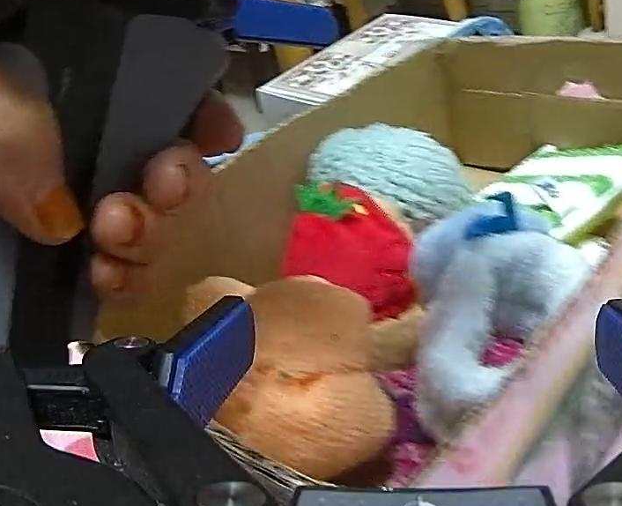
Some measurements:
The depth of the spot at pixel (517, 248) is 0.218 meters.
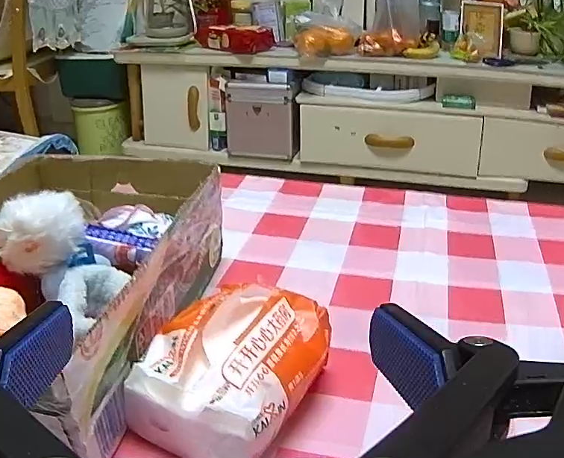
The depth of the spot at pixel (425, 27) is 1.488 meters.
